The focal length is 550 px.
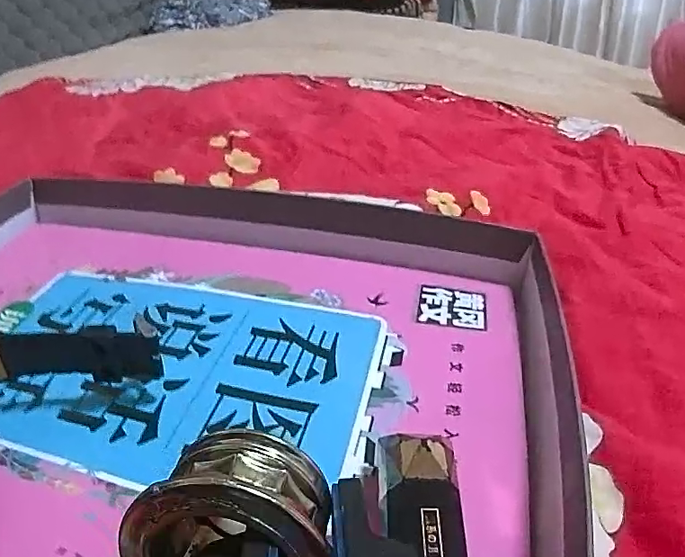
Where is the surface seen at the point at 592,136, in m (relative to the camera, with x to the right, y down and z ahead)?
(0.242, -0.143, 0.490)

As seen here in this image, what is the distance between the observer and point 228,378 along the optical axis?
199 millimetres

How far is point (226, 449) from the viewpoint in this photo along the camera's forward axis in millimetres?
109

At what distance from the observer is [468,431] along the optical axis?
0.600 feet

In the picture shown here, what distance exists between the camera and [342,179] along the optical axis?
37.4 cm

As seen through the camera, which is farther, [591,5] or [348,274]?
[591,5]

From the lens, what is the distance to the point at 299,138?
0.40 m

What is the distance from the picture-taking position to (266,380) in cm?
20.1

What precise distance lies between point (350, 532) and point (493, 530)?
0.07 metres

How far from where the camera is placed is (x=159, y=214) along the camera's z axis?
0.30 metres

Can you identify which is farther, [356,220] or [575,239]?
[575,239]

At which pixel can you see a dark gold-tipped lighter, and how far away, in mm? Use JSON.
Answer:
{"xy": [422, 480], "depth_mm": 134}

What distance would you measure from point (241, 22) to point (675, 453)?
55.72 inches

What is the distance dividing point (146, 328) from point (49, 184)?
0.508 feet

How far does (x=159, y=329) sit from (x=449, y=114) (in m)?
0.40

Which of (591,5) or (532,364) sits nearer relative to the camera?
(532,364)

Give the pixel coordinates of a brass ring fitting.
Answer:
(234, 507)

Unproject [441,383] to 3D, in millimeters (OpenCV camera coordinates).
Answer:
(38, 39, 205)

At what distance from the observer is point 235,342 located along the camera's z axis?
21.9 centimetres
